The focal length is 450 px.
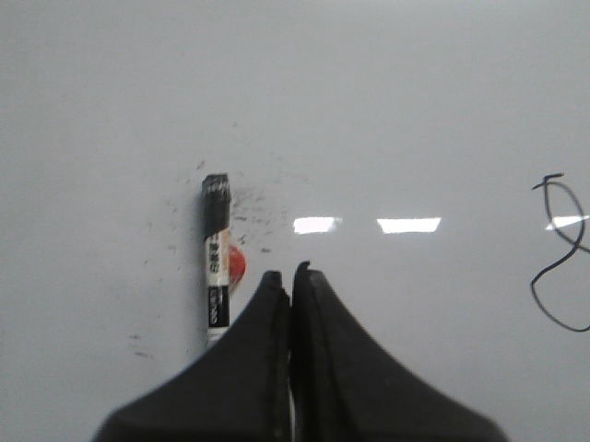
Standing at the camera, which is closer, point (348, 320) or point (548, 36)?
point (348, 320)

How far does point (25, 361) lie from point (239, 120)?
0.742ft

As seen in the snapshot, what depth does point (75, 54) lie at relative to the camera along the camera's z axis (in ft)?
1.121

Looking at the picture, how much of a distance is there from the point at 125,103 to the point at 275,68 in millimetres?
116

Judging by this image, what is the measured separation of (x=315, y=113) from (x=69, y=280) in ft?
0.712

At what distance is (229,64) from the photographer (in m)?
0.351

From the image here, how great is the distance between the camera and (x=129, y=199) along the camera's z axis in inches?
13.09

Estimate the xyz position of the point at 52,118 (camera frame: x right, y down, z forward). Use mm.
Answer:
(-179, -60, 335)

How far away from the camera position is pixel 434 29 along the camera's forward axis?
36.8 centimetres

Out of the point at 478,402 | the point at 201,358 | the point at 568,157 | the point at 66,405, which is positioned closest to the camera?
the point at 201,358

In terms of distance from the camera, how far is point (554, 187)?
362 millimetres

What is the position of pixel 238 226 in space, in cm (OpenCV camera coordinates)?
(-4.3, 2.0, 33.7)

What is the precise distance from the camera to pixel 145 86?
34.3 centimetres

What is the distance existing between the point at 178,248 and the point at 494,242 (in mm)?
241

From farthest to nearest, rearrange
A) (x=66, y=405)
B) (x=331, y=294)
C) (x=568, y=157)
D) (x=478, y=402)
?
(x=568, y=157), (x=478, y=402), (x=66, y=405), (x=331, y=294)

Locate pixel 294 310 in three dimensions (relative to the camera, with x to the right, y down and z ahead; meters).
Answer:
(0.000, 0.028, 0.115)

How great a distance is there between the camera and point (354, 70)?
35.9 cm

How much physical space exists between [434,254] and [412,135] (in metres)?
0.094

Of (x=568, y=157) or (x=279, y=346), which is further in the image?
(x=568, y=157)

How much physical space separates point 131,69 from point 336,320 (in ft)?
1.017

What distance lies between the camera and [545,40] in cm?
37.5

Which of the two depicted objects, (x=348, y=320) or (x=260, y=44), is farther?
(x=260, y=44)

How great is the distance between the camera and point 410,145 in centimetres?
35.6
